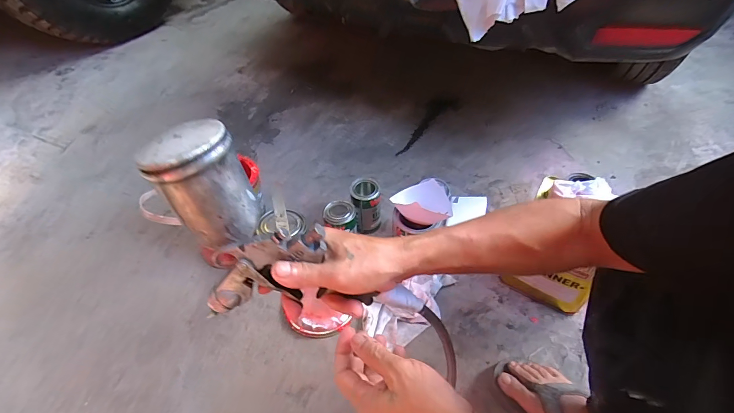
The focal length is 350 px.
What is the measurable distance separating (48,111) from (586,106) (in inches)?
73.50

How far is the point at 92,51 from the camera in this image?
147.8cm

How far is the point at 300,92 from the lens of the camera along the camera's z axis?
1.30 metres

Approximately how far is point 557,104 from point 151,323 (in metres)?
1.39

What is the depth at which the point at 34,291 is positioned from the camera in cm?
76.8

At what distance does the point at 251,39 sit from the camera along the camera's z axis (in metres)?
1.49

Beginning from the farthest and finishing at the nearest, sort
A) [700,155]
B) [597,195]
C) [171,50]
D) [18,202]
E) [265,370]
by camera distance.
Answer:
[171,50] > [700,155] > [18,202] > [265,370] > [597,195]

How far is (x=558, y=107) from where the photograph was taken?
4.121 ft

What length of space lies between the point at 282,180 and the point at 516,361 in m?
0.73

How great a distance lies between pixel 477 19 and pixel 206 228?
66.6cm

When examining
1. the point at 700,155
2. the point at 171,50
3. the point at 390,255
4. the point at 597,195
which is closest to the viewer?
the point at 390,255

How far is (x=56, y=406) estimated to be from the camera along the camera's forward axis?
641mm

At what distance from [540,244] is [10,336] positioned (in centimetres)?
100.1

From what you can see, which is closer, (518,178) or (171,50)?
(518,178)

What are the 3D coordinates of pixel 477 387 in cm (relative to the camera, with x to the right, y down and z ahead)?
(20.0, 32.7, 63.8)

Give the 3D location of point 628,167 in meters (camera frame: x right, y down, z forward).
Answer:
(0.764, -0.113, 1.029)

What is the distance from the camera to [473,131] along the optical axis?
3.890ft

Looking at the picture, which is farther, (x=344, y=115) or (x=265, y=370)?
(x=344, y=115)

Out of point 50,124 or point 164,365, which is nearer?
point 164,365

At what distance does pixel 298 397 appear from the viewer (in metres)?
0.64

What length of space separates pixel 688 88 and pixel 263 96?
1578 mm

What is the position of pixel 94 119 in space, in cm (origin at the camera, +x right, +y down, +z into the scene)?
(-90.9, -29.0, 117.8)

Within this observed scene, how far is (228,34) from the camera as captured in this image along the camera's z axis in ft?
5.34
